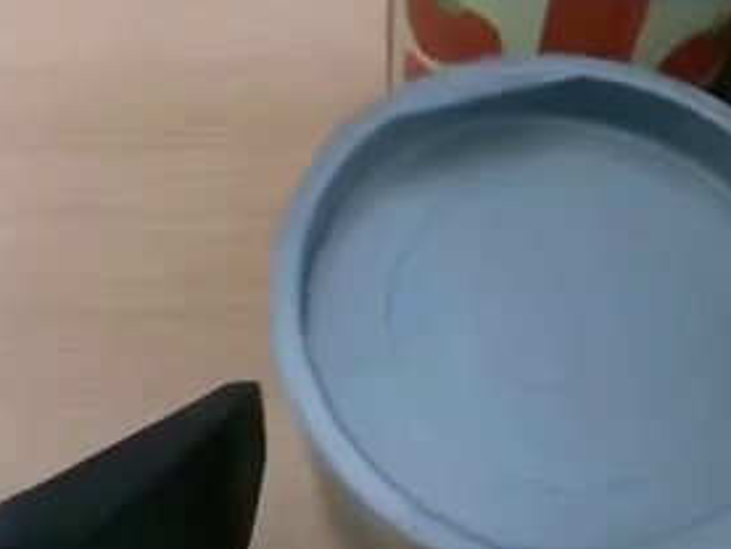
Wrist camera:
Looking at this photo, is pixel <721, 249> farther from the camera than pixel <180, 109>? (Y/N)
N.
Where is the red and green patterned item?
Next to the blue-grey round object, behind it
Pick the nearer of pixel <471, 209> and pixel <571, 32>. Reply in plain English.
That would be pixel <471, 209>.
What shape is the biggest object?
It is round.
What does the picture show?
A close view of a round blue-grey lid or container on a pale wood-look surface, with a red and green patterned item behind it and a black gripper part at the lower left.
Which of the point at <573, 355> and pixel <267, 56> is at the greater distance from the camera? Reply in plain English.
The more distant is pixel <267, 56>.
